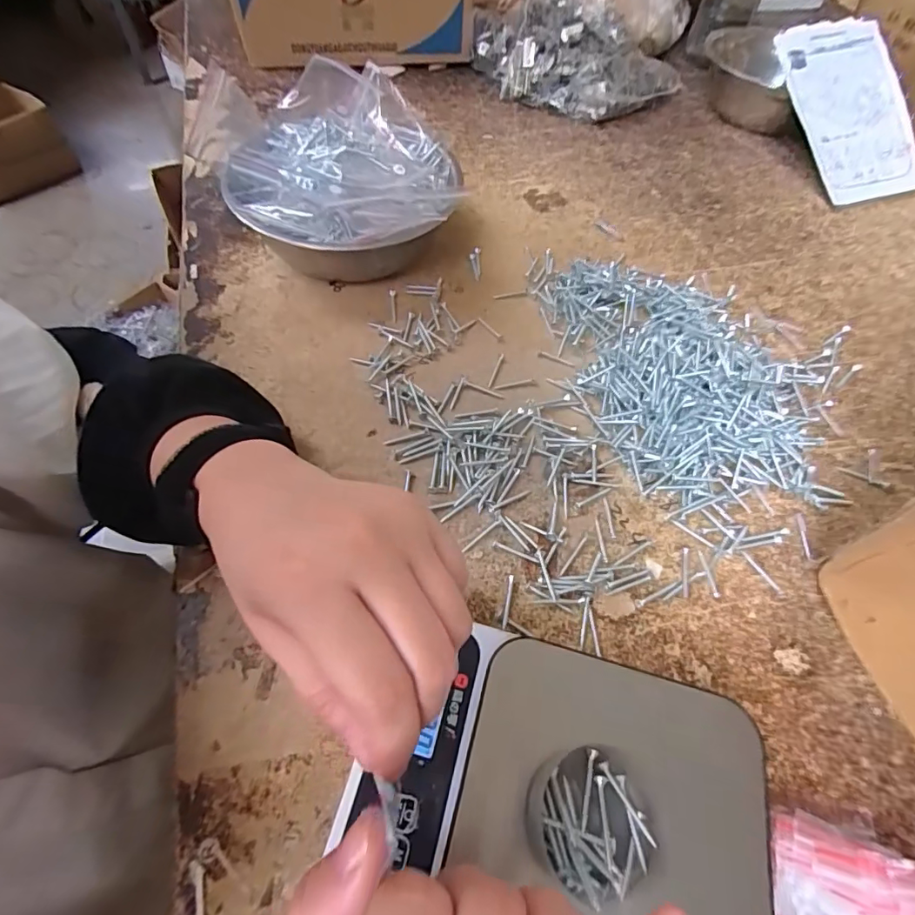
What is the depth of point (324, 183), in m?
0.389
